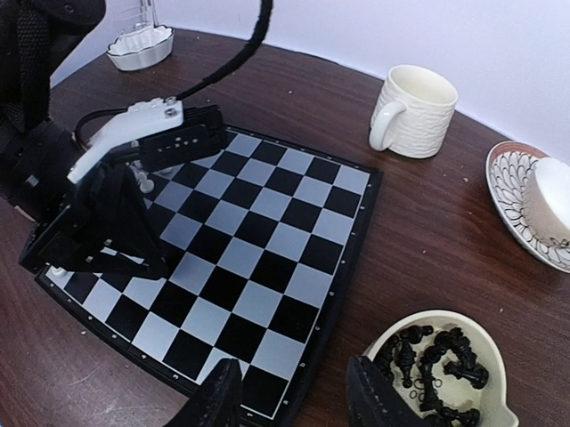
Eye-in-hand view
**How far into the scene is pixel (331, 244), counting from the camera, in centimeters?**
26.8 centimeters

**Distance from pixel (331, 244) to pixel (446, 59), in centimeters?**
38.4 centimeters

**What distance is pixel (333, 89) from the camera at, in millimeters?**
445 millimeters

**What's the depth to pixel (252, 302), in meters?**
0.234 meters

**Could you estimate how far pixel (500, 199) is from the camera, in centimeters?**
31.2 centimeters

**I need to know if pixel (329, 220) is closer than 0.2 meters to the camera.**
no

